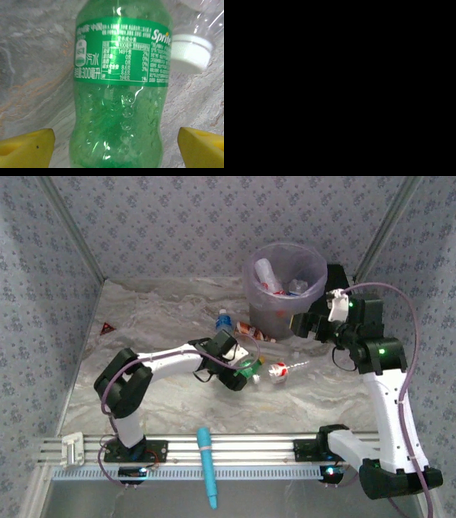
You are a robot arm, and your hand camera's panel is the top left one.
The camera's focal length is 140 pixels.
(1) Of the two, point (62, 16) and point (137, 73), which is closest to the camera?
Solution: Point (137, 73).
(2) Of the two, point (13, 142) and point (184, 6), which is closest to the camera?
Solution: Point (13, 142).
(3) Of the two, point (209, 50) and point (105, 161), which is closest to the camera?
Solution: Point (105, 161).
